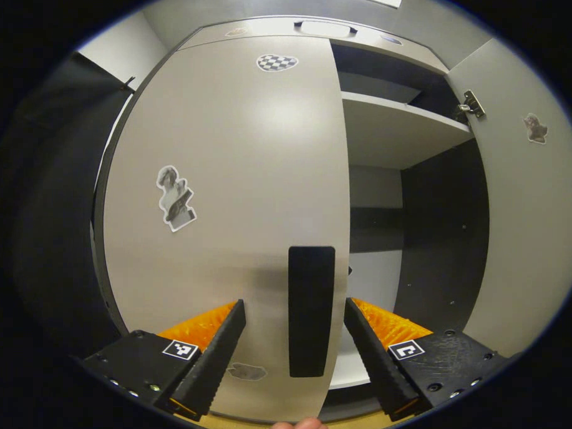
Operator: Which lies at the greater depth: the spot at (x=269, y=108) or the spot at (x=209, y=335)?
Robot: spot at (x=269, y=108)
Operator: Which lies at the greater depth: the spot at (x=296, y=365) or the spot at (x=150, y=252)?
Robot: spot at (x=150, y=252)
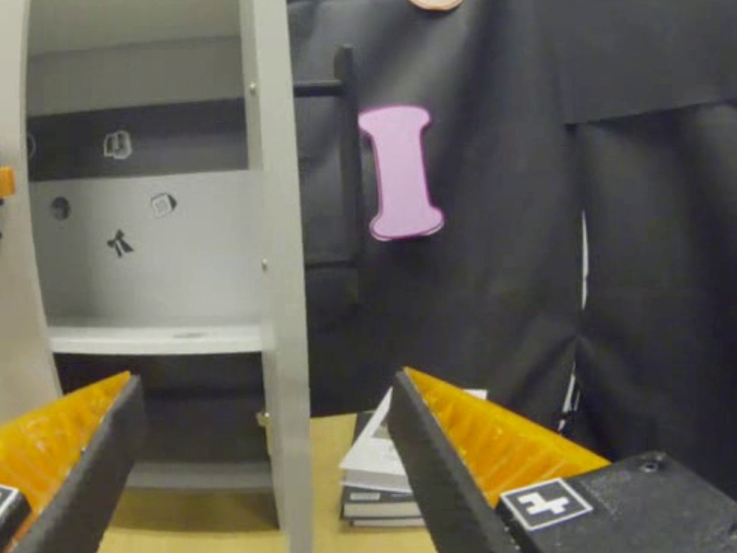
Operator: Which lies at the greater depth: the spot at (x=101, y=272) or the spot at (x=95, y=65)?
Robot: spot at (x=101, y=272)
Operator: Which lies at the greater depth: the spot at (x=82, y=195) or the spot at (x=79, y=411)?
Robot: spot at (x=82, y=195)
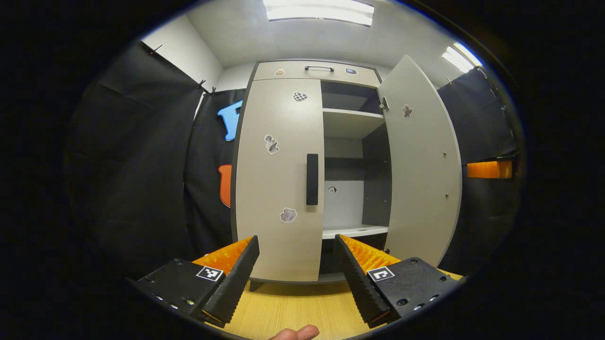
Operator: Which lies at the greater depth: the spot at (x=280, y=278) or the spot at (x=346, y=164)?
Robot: spot at (x=346, y=164)
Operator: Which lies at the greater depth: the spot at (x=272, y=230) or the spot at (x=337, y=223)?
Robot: spot at (x=337, y=223)
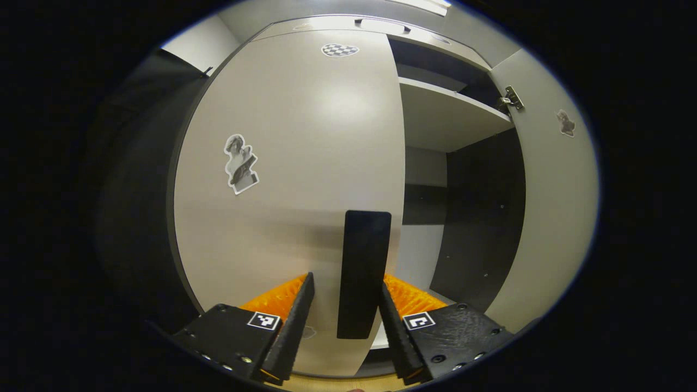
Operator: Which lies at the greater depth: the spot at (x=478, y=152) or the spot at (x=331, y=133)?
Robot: spot at (x=478, y=152)
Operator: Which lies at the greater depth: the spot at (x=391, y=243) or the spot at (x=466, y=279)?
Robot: spot at (x=466, y=279)
